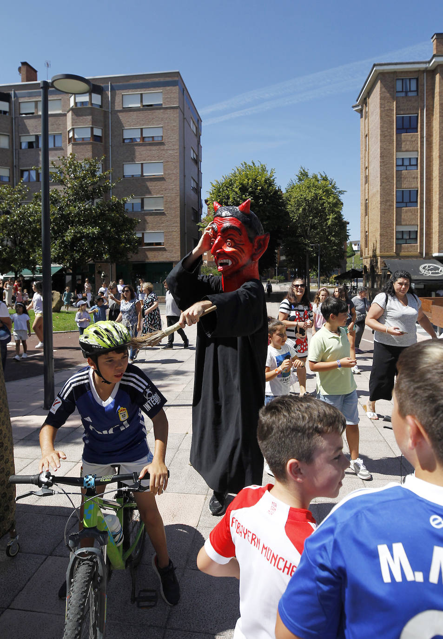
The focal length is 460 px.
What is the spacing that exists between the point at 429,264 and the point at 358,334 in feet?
66.2

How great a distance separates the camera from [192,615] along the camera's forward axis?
8.04ft

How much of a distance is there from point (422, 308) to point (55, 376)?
8.64 metres

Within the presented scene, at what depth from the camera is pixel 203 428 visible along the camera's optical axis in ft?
9.75

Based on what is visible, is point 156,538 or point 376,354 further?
point 376,354

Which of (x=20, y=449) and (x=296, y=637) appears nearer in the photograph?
(x=296, y=637)

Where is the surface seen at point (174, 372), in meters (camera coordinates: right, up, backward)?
(-0.93, -1.05, -9.04)

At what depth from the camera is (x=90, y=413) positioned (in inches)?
95.3

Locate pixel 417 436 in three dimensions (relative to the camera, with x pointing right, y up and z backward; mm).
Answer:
(431, -258, -1010)

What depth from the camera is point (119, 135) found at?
1379 inches

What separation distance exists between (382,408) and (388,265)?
24901mm

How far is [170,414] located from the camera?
20.3ft

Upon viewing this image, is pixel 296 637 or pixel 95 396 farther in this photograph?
pixel 95 396

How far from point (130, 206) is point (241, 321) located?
34.5 m

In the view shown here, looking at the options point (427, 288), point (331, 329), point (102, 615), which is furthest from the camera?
point (427, 288)

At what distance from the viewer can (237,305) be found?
238 centimetres

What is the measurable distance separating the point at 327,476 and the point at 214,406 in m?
1.52

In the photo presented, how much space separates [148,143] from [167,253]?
27.5 ft

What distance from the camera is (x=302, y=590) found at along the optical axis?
101 cm

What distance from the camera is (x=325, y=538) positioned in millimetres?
998

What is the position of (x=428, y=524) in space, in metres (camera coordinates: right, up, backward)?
(0.41, -0.41, -0.91)

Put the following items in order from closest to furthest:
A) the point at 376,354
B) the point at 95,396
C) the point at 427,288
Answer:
the point at 95,396
the point at 376,354
the point at 427,288

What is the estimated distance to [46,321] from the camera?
6660 mm
